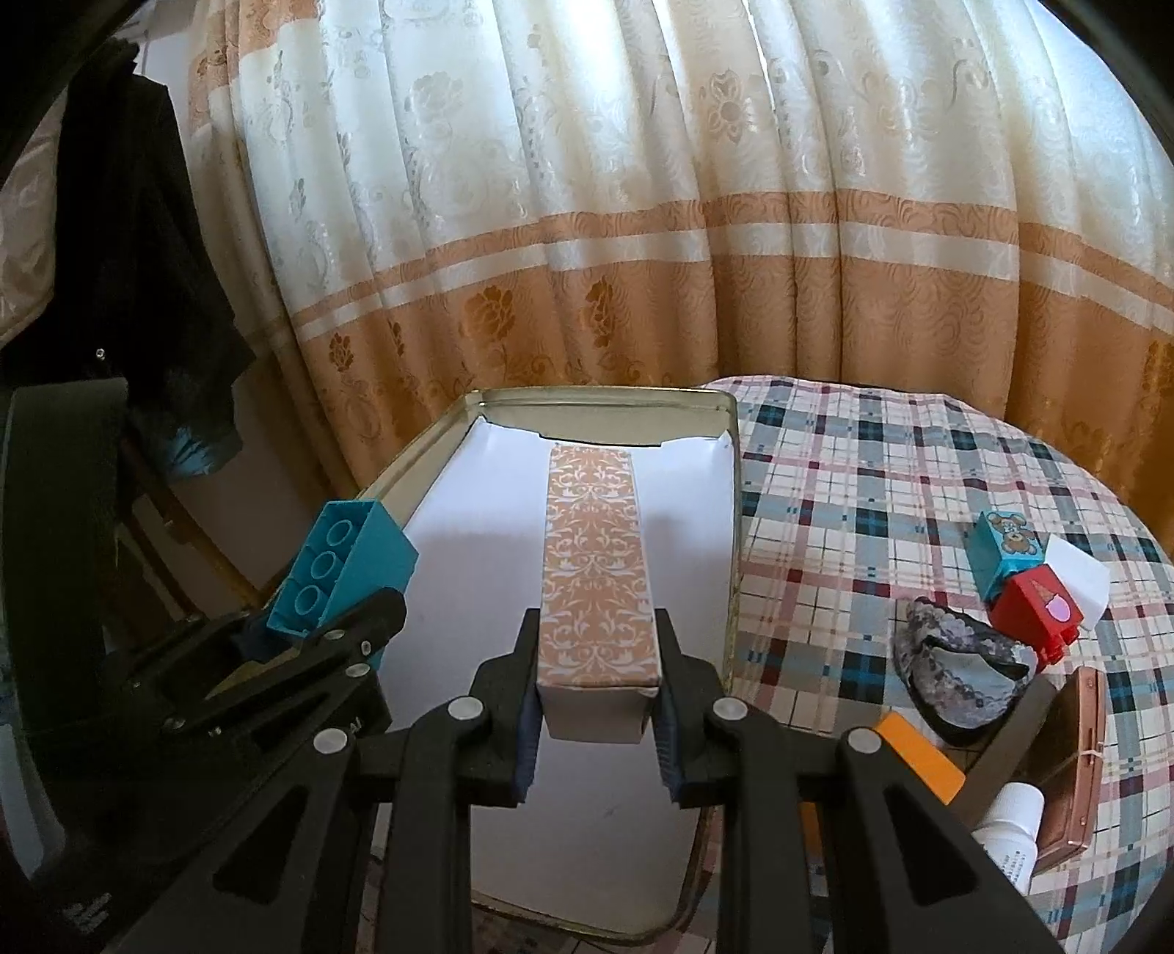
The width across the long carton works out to 2.5 centimetres.
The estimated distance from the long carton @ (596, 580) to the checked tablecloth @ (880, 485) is 24.2 centimetres.
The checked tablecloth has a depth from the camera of 25.2 centimetres.
